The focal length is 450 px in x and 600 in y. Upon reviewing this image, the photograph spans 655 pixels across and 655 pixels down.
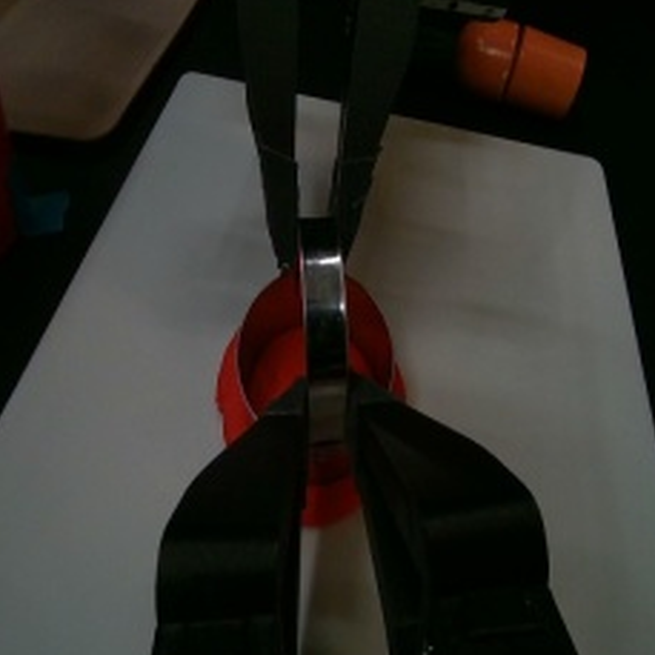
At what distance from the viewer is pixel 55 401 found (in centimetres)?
17.8

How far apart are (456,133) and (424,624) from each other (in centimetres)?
23.3

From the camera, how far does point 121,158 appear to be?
24.3 cm

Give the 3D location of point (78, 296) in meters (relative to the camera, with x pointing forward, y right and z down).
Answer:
(0.201, -0.114, -0.011)

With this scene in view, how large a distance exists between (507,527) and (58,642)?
14.5cm

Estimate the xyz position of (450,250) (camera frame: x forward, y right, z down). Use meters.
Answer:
(0.224, 0.061, -0.029)

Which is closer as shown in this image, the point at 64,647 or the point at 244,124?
the point at 64,647

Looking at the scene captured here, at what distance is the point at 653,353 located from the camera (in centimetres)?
20.4

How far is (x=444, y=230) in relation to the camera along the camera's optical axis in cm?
23.0

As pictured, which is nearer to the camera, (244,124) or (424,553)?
(424,553)

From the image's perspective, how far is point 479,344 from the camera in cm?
20.1

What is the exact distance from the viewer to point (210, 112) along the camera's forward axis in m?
0.26

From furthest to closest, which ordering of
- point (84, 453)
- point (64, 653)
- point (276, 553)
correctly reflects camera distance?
point (84, 453) → point (64, 653) → point (276, 553)

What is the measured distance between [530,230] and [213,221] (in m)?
0.16

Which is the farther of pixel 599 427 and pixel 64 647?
pixel 599 427

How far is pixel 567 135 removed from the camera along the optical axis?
27.0 centimetres

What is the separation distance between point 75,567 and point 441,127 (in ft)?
0.81

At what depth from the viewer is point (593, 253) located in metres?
0.23

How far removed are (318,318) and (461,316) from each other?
112 mm

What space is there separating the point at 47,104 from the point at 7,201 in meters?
0.08

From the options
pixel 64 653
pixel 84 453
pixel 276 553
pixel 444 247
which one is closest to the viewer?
pixel 276 553

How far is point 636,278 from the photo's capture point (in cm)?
22.3

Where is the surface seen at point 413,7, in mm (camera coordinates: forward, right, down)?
(145, 28, -78)
